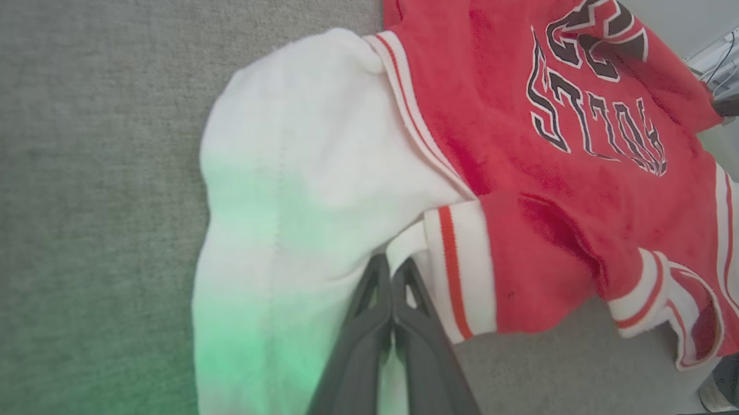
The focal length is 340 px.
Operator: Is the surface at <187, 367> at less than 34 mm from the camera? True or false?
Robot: false
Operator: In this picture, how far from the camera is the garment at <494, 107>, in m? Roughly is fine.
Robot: approximately 0.15 m
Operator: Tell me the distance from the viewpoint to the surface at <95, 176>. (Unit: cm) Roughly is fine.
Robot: approximately 9 cm
